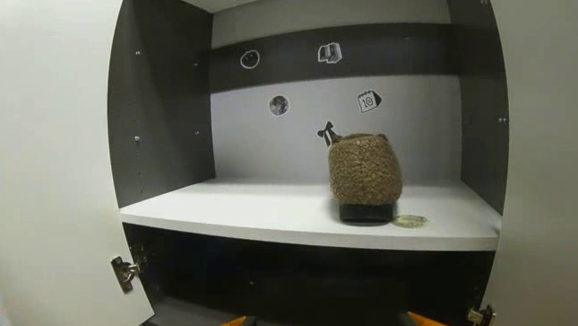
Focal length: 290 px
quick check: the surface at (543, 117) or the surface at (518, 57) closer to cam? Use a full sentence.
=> In the comparison between the surface at (543, 117) and the surface at (518, 57), the closer to the camera is the surface at (543, 117).
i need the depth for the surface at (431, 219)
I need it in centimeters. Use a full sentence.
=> The distance from the camera to the surface at (431, 219) comes out to 25.4 centimeters.
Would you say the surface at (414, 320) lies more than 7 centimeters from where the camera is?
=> yes
